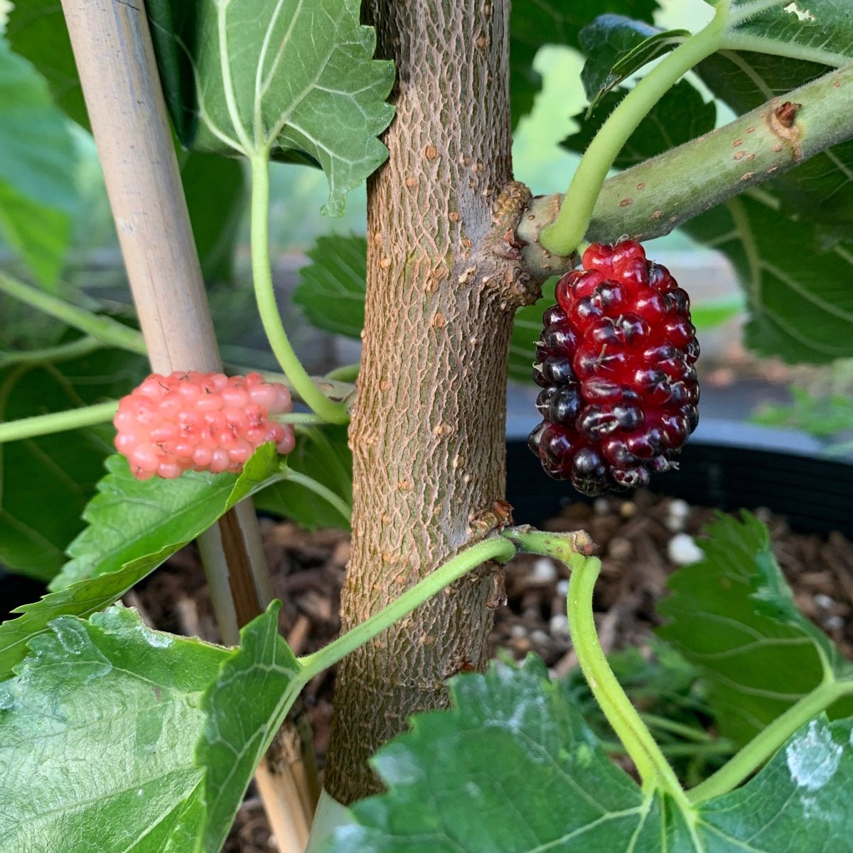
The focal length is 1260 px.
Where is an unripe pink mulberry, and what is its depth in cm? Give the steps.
Location: (200, 423)
Endpoints: (116, 435), (291, 409)
Size in the image = sqrt((291 - 116)**2 + (435 - 409)**2) = 177 px
Physical size ~ 2.1 cm
Distance = focal length * physical size / size in the image = 1260 * 2.1 / 177 = 14.9 cm
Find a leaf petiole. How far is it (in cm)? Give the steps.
Location: (270, 304)
Endpoints: (252, 153), (324, 419)
Size in the image = sqrt((324 - 252)**2 + (419 - 153)**2) = 276 px
Physical size ~ 3.1 cm
Distance = focal length * physical size / size in the image = 1260 * 3.1 / 276 = 14.2 cm
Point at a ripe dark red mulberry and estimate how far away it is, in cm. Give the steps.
Location: (615, 372)
Endpoints: (601, 492), (628, 239)
Size in the image = sqrt((628 - 601)**2 + (492 - 239)**2) = 254 px
Physical size ~ 2.6 cm
Distance = focal length * physical size / size in the image = 1260 * 2.6 / 254 = 12.9 cm
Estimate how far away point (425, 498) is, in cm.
14.3
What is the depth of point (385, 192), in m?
0.14
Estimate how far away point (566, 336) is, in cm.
13.0
